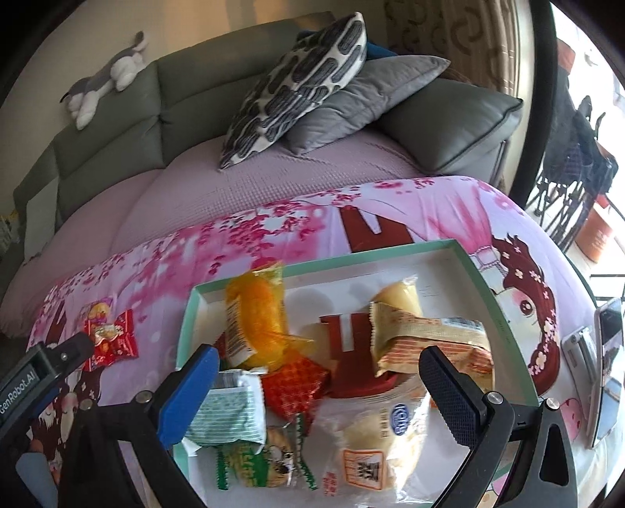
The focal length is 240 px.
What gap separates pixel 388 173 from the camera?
1.296 feet

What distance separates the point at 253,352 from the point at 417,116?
503mm

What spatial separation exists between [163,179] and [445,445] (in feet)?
2.50

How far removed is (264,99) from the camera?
0.36 metres

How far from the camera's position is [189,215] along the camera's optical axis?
0.38 m

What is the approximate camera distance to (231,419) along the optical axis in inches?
4.76

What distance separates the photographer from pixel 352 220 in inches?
11.70

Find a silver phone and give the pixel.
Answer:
[608, 371]

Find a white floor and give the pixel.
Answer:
(602, 268)

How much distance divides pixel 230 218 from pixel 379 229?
0.22 meters

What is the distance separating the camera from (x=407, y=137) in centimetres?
40.8

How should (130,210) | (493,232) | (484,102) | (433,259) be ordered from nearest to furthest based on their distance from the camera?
1. (433,259)
2. (493,232)
3. (484,102)
4. (130,210)

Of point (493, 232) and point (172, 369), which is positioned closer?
point (172, 369)

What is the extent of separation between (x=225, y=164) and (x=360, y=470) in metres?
0.52

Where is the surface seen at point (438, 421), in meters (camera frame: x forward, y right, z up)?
(0.144, 0.094, -0.113)

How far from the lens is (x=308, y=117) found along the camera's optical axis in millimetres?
396

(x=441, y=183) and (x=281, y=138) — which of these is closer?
(x=441, y=183)

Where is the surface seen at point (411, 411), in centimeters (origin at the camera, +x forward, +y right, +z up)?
(11.3, 5.4, -7.7)

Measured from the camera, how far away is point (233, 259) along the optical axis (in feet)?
0.92
